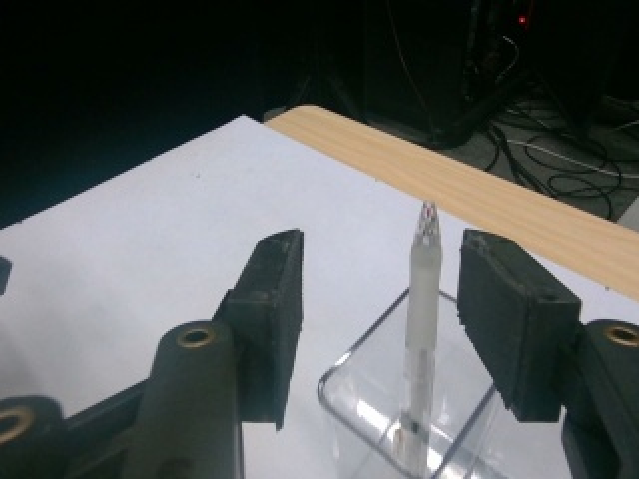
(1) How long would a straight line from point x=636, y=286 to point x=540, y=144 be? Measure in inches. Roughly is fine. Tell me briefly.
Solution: distance from point x=636, y=286 to point x=540, y=144 is roughly 53 inches
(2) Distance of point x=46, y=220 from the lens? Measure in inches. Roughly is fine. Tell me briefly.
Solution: Looking through the camera, point x=46, y=220 is about 15 inches away.
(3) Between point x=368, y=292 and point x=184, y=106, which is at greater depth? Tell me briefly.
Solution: Between point x=368, y=292 and point x=184, y=106, the more distant from the lens is point x=184, y=106.
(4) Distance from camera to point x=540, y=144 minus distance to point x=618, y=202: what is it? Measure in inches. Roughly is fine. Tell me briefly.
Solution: The range offset of point x=540, y=144 beyond point x=618, y=202 is 10 inches.
